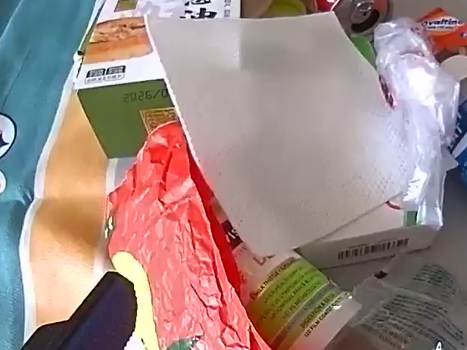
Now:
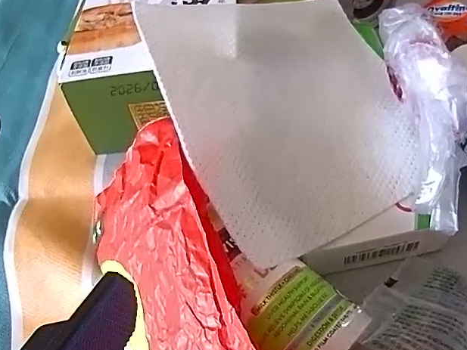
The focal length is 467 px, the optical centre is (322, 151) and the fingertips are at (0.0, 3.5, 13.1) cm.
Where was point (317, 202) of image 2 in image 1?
[312, 200]
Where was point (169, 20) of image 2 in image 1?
[178, 33]
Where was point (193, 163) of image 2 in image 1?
[199, 162]
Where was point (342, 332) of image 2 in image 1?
[333, 316]
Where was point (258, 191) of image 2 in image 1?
[258, 189]
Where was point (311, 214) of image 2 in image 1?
[307, 210]
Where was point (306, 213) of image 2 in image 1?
[302, 209]
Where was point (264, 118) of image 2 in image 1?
[265, 123]
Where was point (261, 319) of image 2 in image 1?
[259, 303]
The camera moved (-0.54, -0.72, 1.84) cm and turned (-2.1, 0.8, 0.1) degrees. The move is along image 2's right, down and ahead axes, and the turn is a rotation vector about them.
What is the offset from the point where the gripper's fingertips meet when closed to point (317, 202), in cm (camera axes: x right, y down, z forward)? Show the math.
Match in image 1: (312, 200)
Lens distortion: small
Corrected for the turn = (312, 200) rotated by (2.1, -0.8, -0.1) degrees = (306, 183)
Disparity in y = 183 - 202 = -19 px
Pixels from centre = 183 - 151 = 32 px
Depth = (focal length * move down - pixels from centre * move ahead) / disparity = (467 * (-0.72) - 32 * 1.84) / (-19) = (-336.24 - 58.88) / (-19) = -395.12 / (-19) = 20.8 cm
Right of the camera = (x - centre x) * depth / focal length = (317 - 322) * 20.8 / 467 = -0.2 cm
Down from the camera = (y - centre y) * depth / focal length = (202 - 151) * 20.8 / 467 = 2.3 cm
Offset = (right, down, depth) - fingertips = (-0.2, 2.3, 20.8) - (0.0, 3.5, 13.1) = (-0.2, -1.2, 7.7) cm
Is that point where the fingertips would close? no
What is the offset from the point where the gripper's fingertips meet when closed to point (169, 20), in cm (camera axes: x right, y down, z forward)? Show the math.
Match in image 1: (178, 33)
Lens distortion: too large to triangulate
Estimated depth ≈ 20.6 cm
Right of the camera ≈ -7.2 cm
Down from the camera ≈ -6.2 cm
Offset = (right, down, depth) - fingertips = (-7.2, -6.2, 20.6) - (0.0, 3.5, 13.1) = (-7.2, -9.7, 7.5) cm
Is that point where the fingertips would close? no
